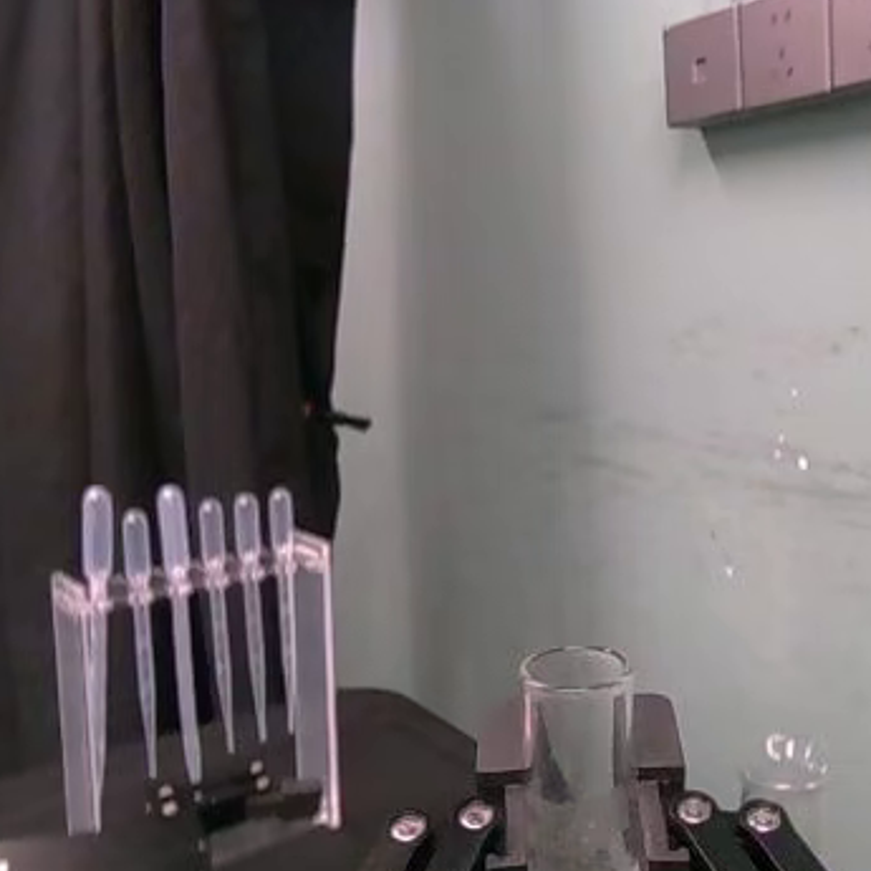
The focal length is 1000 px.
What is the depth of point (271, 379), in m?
0.992
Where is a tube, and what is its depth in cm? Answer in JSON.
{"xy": [584, 854], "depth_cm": 14.8}
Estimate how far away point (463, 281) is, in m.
1.233
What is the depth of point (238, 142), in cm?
96.1
